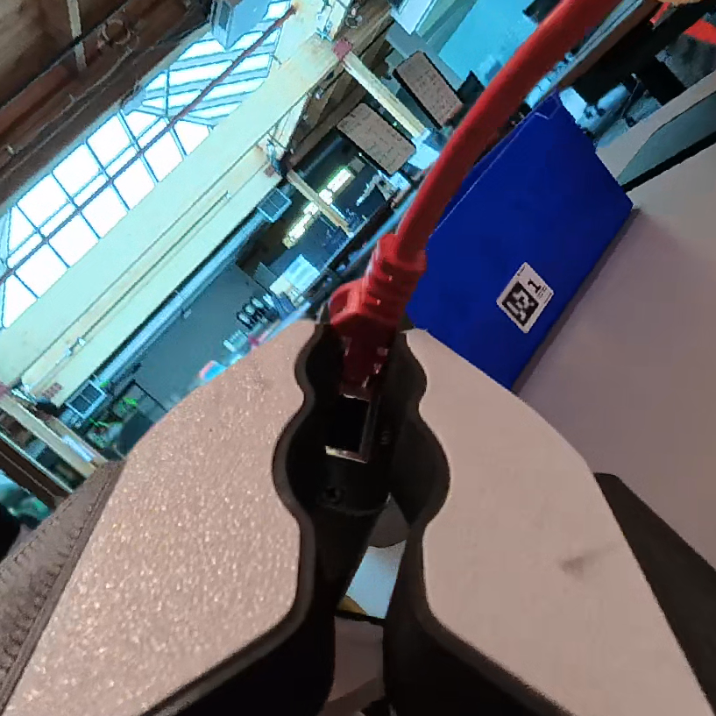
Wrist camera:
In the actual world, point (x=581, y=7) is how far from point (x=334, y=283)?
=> 4.728 metres.
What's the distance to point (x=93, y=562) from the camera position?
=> 0.079 metres.
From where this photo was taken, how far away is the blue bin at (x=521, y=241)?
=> 0.471 metres.
